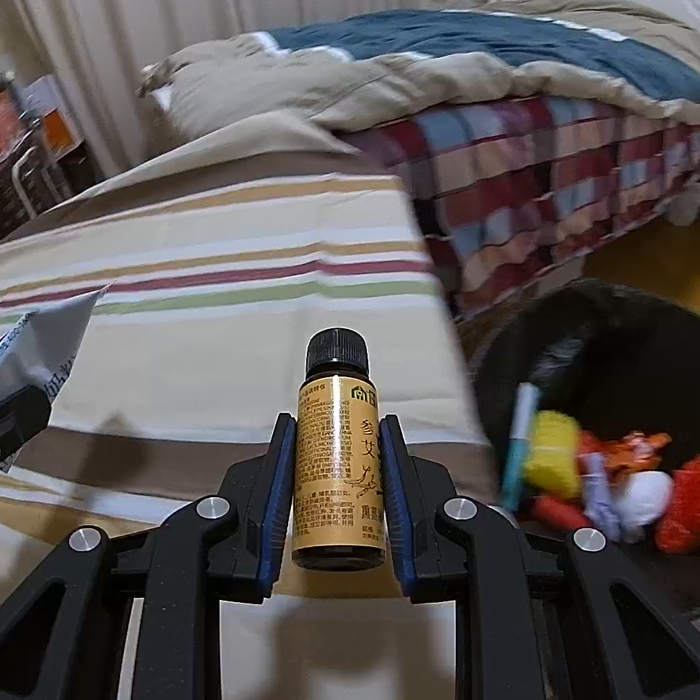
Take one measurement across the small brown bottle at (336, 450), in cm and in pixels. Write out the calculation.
Real size: about 2.1 cm
Endpoints: (295, 450), (379, 450)
Size in the image = 379 - 295 = 84 px
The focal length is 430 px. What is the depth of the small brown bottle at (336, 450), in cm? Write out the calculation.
Depth = focal length * real size / size in the image = 430 * 2.1 / 84 = 10.8 cm
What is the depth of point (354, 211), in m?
0.301
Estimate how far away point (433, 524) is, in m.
0.075
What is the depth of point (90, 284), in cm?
29.1
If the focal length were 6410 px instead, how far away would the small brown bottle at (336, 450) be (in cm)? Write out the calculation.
Depth = focal length * real size / size in the image = 6410 * 2.1 / 84 = 160.2 cm
